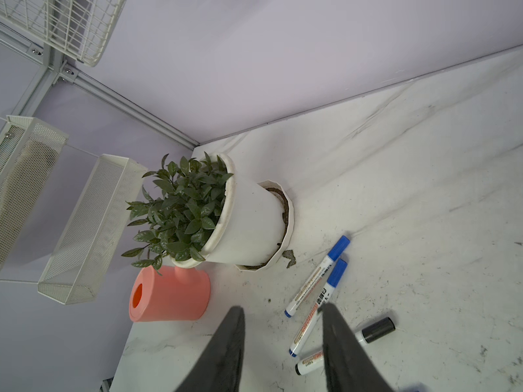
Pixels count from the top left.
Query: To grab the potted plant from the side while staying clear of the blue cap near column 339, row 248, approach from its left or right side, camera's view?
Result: left
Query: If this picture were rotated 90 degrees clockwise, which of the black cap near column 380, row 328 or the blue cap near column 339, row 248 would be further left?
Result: the black cap
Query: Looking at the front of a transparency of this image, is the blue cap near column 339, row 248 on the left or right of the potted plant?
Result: right
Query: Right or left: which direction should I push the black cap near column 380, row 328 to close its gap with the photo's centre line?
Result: left
